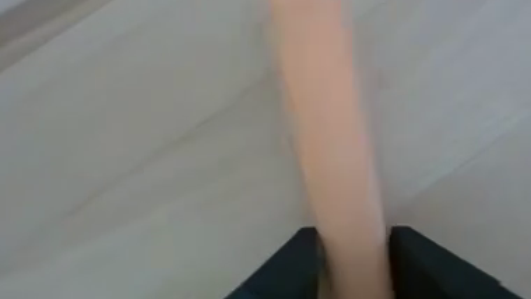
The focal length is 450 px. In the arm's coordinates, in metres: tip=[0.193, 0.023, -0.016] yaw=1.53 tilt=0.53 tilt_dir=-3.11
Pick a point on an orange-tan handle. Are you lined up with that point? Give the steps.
Orange-tan handle: pixel (329, 133)
Where the gripper would land: (353, 245)
Offset right in the picture ≈ -0.006 m
Offset up in the picture ≈ 0.027 m
Picture right, in the arm's axes = (cos(yaw), sin(yaw)) = (cos(1.53), sin(1.53)) = (0.041, 0.999)
Picture up, in the arm's axes = (-sin(yaw), cos(yaw)) = (-0.999, 0.041)
Move = offset right × picture right + offset up × picture up = -0.006 × (0.041, 0.999) + 0.027 × (-0.999, 0.041) = (-0.027, -0.005) m
New position = tip + move = (0.193, 0.023) + (-0.027, -0.005) = (0.166, 0.018) m
Distance to move = √((-0.027)² + (-0.005)²) = 0.027 m
Lined up (within 0.02 m)? 0.027 ≥ 0.02, so no
